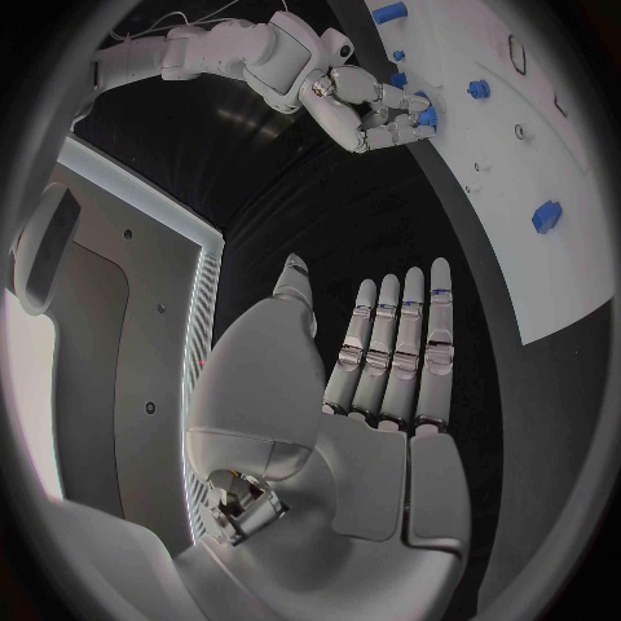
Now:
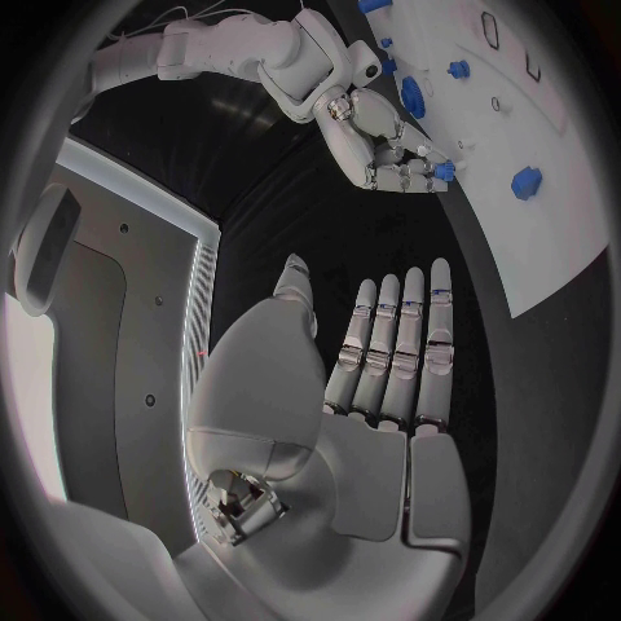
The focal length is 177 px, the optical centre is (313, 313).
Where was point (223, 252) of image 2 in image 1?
[226, 262]
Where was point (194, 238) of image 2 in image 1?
[198, 246]
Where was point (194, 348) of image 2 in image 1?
[196, 357]
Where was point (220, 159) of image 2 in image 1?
[225, 169]
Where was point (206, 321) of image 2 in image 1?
[208, 330]
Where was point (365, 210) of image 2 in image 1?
[370, 223]
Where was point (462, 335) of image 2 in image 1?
[467, 349]
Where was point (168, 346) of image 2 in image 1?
[170, 353]
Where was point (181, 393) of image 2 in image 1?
[182, 402]
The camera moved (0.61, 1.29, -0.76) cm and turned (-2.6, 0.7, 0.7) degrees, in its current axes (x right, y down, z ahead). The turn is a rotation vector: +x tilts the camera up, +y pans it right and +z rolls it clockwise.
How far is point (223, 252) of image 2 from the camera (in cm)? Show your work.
In image 1: (226, 262)
Lens distortion: too large to triangulate
Depth ≈ 158.3 cm
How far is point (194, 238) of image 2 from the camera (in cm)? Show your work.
In image 1: (198, 246)
Lens distortion: too large to triangulate
Depth ≈ 154.8 cm
